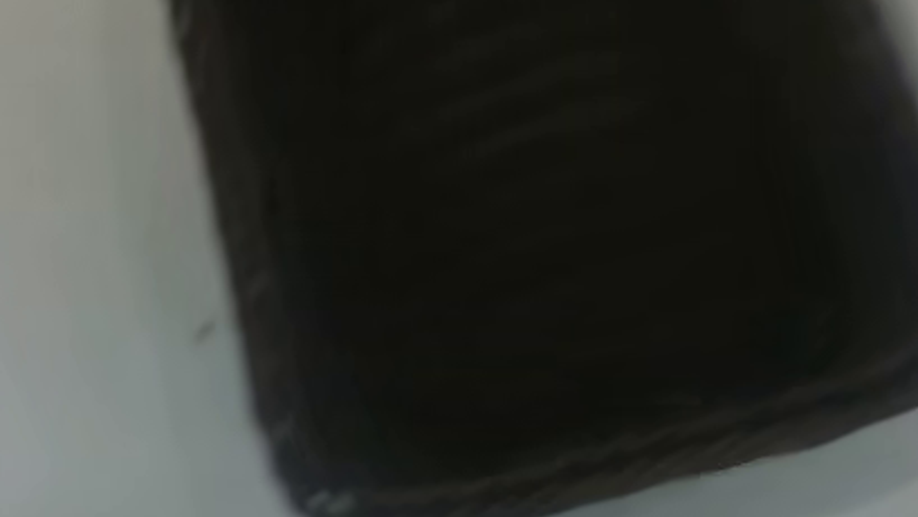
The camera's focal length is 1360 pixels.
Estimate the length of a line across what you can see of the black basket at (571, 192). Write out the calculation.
True span ≈ 18.4 cm
Edge pixels: (220, 237), (914, 90)
Apparent span = √((914 − 220)² + (237 − 90)²) = 709 px
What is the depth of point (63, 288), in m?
0.507
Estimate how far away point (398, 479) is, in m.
0.351
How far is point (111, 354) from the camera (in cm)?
49.6
